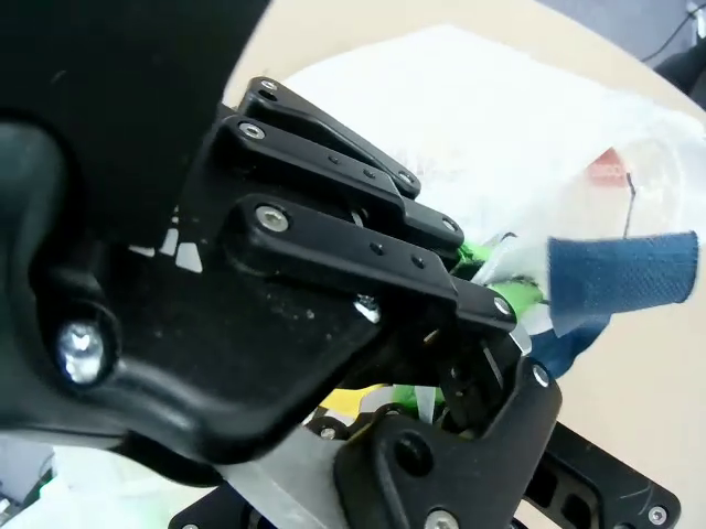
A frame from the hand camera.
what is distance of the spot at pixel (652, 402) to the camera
21.4 cm
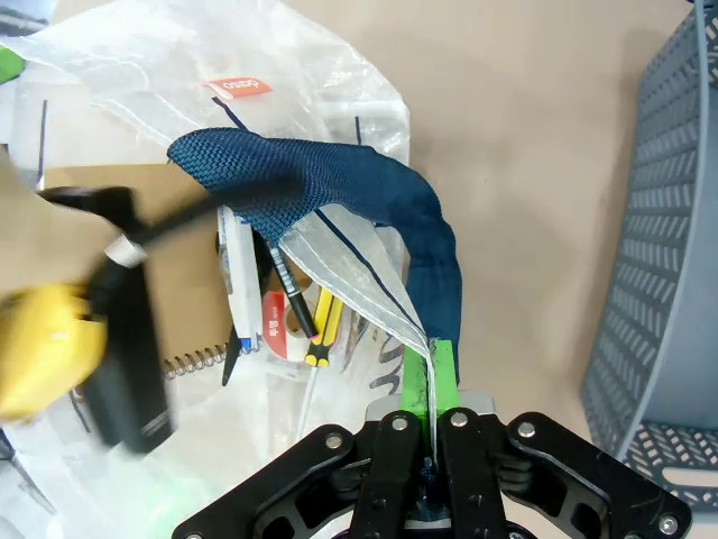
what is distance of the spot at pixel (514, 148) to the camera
21.5 cm
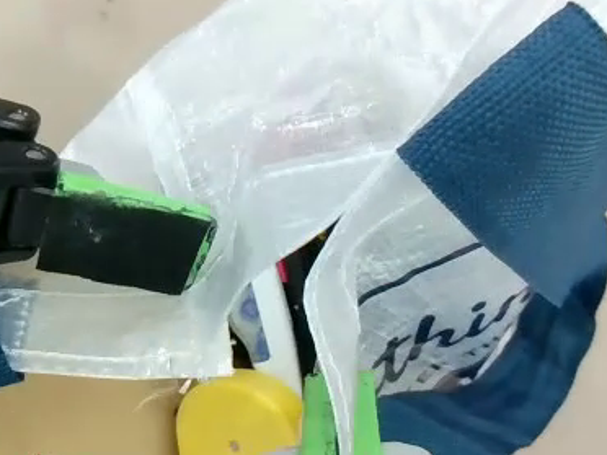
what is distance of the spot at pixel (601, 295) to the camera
22.6 cm
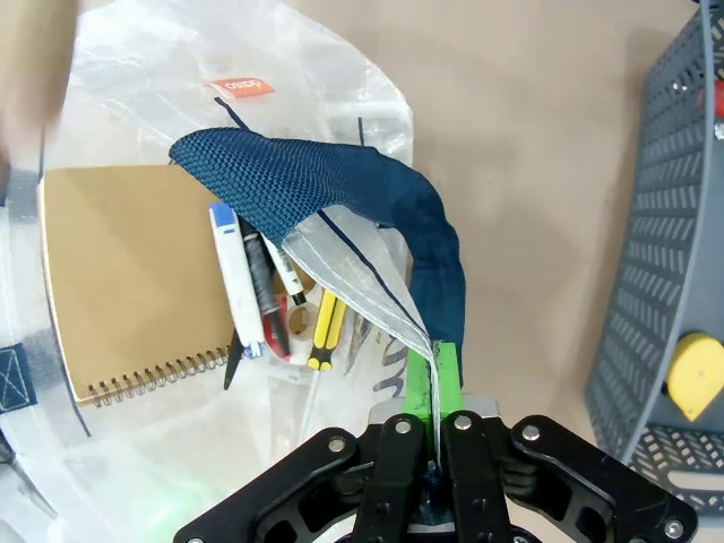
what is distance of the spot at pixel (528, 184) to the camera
21.6 cm
